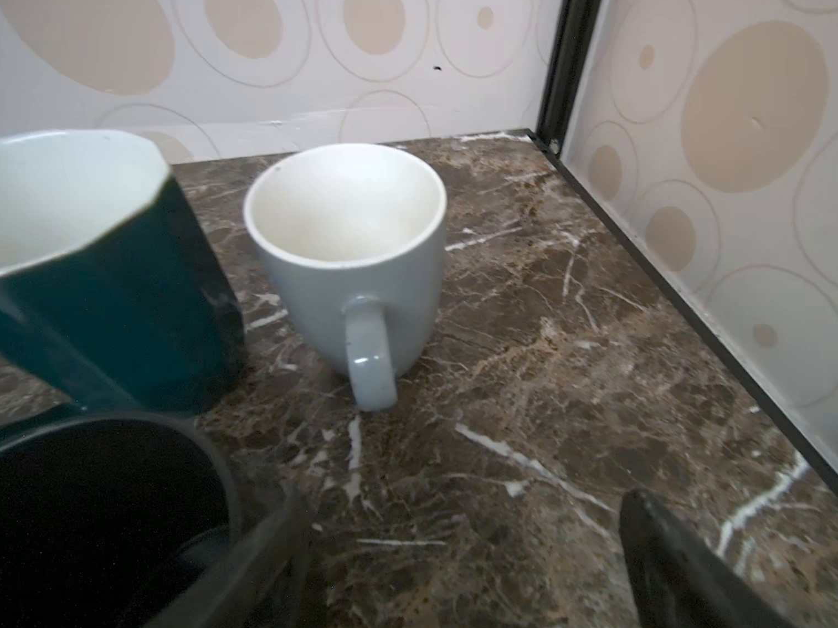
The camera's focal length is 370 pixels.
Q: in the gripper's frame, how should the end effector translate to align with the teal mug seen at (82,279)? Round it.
12 cm to the left, 4 cm up.
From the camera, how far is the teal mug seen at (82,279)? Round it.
~12 cm.
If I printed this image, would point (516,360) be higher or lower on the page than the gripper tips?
Higher.
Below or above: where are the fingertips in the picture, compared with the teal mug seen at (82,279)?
Below.
